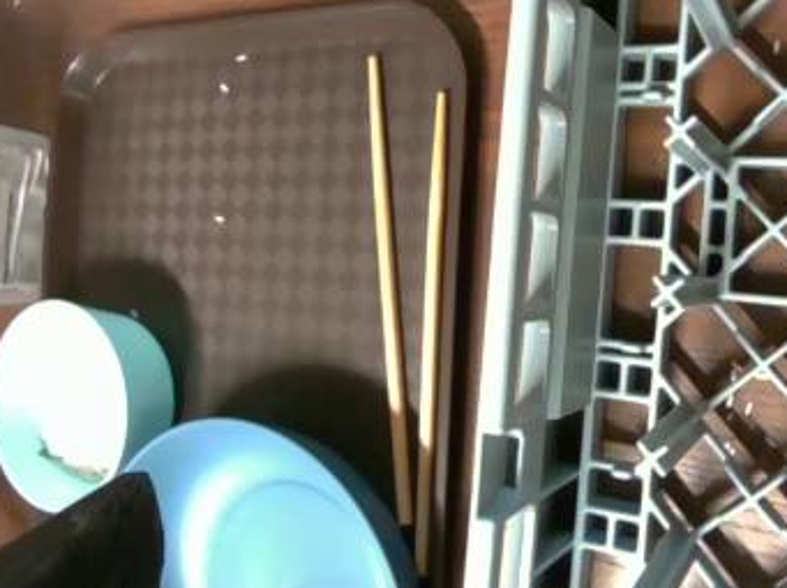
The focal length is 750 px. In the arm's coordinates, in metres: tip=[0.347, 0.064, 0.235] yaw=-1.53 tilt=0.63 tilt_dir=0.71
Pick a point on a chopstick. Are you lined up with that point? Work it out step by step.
Chopstick: pixel (377, 98)
Going straight down, the gripper lands at: (732, 372)
Gap right in the picture: about -0.172 m
Gap up in the picture: about 0.133 m
Picture right, in the arm's axes = (cos(yaw), sin(yaw)) = (cos(-1.53), sin(-1.53)) = (0.041, -0.999)
Picture up, in the arm's axes = (-sin(yaw), cos(yaw)) = (0.999, 0.041)
Move = gap right * picture right + gap up * picture up = -0.172 * (0.041, -0.999) + 0.133 * (0.999, 0.041) = (0.126, 0.177) m
Goal = tip + move = (0.347, 0.064) + (0.126, 0.177) = (0.473, 0.241) m
Distance to move = sqrt(0.126^2 + 0.177^2) = 0.217 m
Lined up (within 0.02 m)? 0.217 >= 0.02, so no
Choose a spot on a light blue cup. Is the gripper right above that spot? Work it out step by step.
Light blue cup: pixel (79, 367)
Going straight down, the gripper lands at: (732, 372)
Gap right in the picture: about -0.376 m
Gap up in the picture: about -0.012 m
Picture right, in the arm's axes = (cos(yaw), sin(yaw)) = (cos(-1.53), sin(-1.53)) = (0.041, -0.999)
Picture up, in the arm's axes = (-sin(yaw), cos(yaw)) = (0.999, 0.041)
Move = gap right * picture right + gap up * picture up = -0.376 * (0.041, -0.999) + (-0.012) * (0.999, 0.041) = (-0.027, 0.375) m
Goal = tip + move = (0.347, 0.064) + (-0.027, 0.375) = (0.320, 0.439) m
Distance to move = sqrt((-0.027)^2 + 0.375^2) = 0.376 m
Lined up (within 0.02 m)? 0.376 >= 0.02, so no
